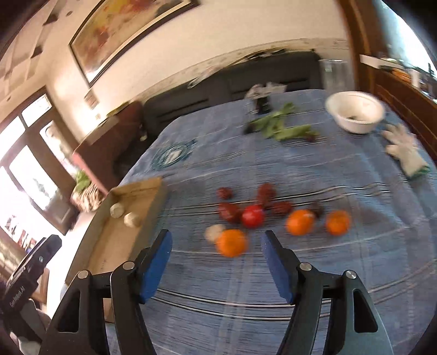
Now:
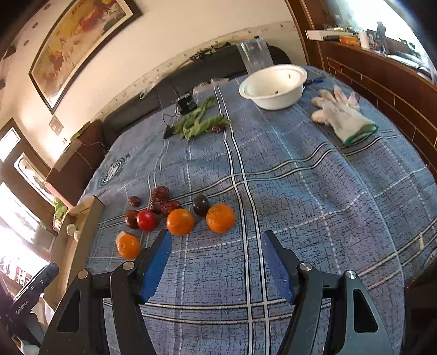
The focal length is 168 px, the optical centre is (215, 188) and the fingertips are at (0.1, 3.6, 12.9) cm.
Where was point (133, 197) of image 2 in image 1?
[225, 188]
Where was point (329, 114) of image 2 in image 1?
[401, 150]
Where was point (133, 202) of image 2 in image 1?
[225, 194]
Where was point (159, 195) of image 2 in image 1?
[267, 192]
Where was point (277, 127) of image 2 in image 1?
[362, 151]
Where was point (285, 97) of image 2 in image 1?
[368, 126]
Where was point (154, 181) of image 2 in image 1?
[251, 176]
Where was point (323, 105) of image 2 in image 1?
[395, 141]
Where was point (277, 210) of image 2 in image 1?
[375, 221]
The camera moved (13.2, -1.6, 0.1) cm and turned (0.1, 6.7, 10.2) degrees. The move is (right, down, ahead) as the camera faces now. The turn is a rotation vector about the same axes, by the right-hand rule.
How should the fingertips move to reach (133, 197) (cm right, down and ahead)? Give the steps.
Match in image 1: (225, 188)
Lens distortion: too large to triangulate
Depth ~ 28.0 cm
Right of the camera ~ -15.0 cm
Down from the camera ~ 1.6 cm
Offset = (right, down, depth) - fingertips = (-15.0, 1.6, 28.0) - (0.1, 3.6, 12.9) = (-15.1, -2.0, 15.1) cm
Would closing now pinch that exact spot? no
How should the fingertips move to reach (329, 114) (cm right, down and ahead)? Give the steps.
Match in image 1: (401, 150)
Lens distortion: too large to triangulate
Depth ~ 19.4 cm
Right of the camera ~ 17.3 cm
Down from the camera ~ -11.3 cm
Offset = (right, down, depth) - fingertips = (17.3, -11.3, 19.4) - (0.1, 3.6, 12.9) = (17.2, -14.9, 6.5) cm
Would closing now pinch that exact spot? no
